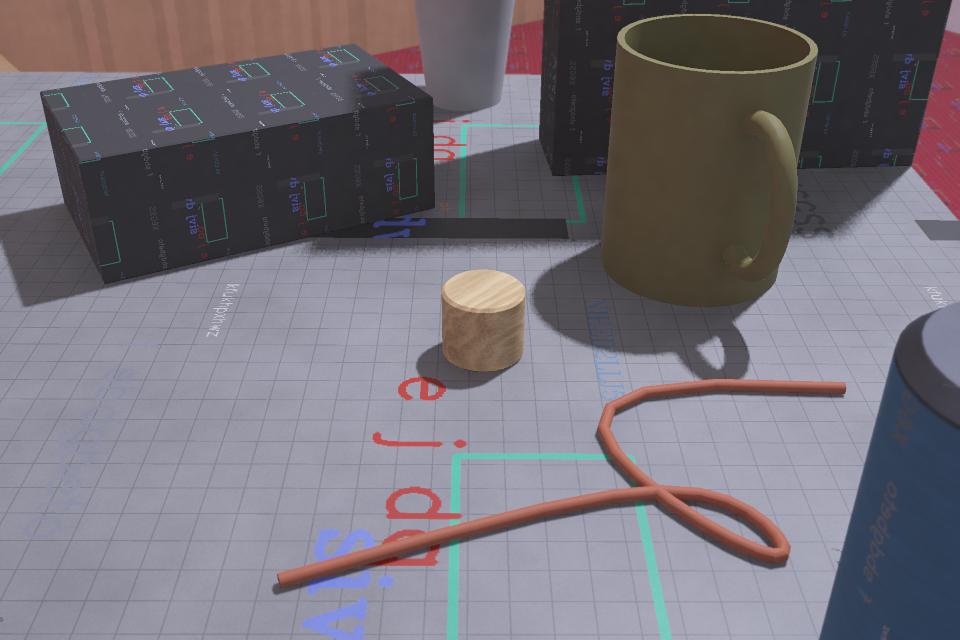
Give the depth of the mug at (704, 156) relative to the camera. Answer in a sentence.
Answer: The camera is separated from the mug at (704, 156) by 43.0 cm.
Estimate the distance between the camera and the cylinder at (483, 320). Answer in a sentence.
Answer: The cylinder at (483, 320) lies at roughly 40.8 cm from the camera.
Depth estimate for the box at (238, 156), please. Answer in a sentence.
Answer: Looking through the camera, the box at (238, 156) is about 48.2 cm away.
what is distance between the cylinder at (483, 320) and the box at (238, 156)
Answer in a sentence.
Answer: Going straight from the cylinder at (483, 320) to the box at (238, 156) covers 15.5 cm.
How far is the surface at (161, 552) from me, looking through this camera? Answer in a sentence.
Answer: The camera sees the surface at (161, 552) at a depth of 33.6 cm.
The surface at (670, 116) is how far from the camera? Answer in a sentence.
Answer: Relative to the camera, the surface at (670, 116) sits at a depth of 42.7 cm.
